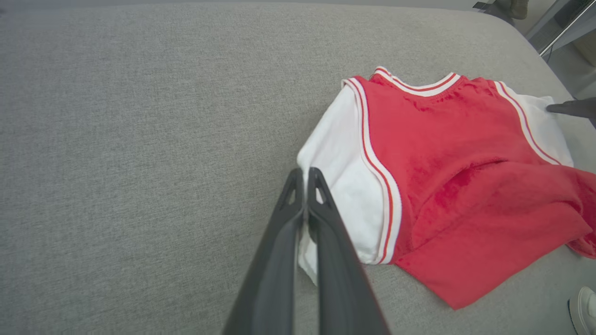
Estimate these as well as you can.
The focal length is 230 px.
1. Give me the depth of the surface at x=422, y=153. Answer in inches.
9.1 in
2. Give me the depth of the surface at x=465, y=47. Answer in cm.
36.6 cm
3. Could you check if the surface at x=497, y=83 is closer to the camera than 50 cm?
yes
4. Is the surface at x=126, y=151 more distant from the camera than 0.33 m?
no
